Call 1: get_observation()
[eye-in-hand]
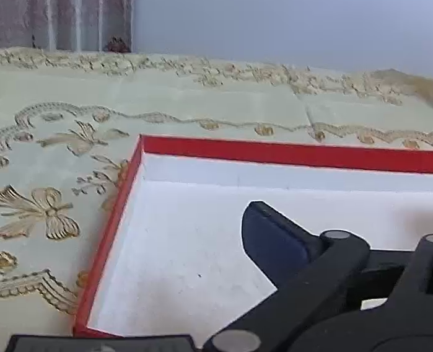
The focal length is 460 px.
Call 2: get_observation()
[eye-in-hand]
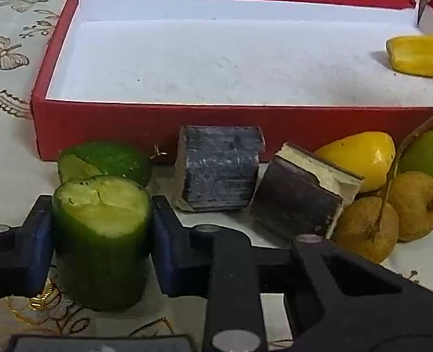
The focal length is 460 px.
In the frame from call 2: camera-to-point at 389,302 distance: 7.4 cm
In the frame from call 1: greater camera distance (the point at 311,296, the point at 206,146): the point at 206,146
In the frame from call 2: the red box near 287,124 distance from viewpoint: 20.8 cm
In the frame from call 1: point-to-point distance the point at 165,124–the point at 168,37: 97.2 cm
